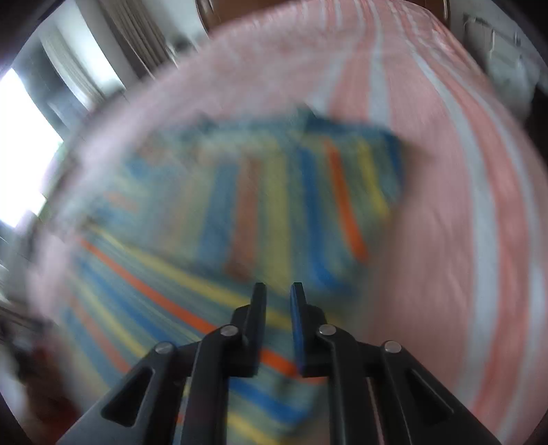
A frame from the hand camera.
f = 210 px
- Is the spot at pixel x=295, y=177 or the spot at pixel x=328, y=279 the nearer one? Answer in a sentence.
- Looking at the spot at pixel x=295, y=177 and the spot at pixel x=328, y=279, what sits nearer the lens is the spot at pixel x=328, y=279.
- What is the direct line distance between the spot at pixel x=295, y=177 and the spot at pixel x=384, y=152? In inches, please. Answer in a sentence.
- As the crow flies, the spot at pixel x=295, y=177 to the spot at pixel x=384, y=152 is 3.4 in.
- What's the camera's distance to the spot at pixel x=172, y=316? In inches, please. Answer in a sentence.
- Measured from the camera, the spot at pixel x=172, y=316 is 5.4 in away.
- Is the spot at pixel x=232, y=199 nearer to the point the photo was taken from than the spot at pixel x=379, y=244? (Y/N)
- N
